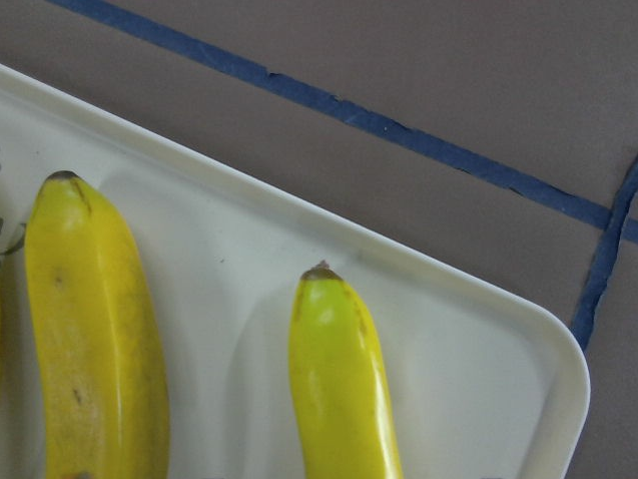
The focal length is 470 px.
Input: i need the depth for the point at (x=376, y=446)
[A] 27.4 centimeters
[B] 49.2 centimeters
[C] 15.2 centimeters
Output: [C] 15.2 centimeters
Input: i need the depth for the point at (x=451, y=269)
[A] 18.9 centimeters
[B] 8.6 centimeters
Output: [A] 18.9 centimeters
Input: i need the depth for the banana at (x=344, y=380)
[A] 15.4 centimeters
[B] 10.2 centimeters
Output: [A] 15.4 centimeters
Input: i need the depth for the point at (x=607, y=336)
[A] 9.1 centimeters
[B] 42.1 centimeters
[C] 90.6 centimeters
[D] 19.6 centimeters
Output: [D] 19.6 centimeters
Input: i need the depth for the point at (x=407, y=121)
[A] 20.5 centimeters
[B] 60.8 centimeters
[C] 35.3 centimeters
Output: [A] 20.5 centimeters
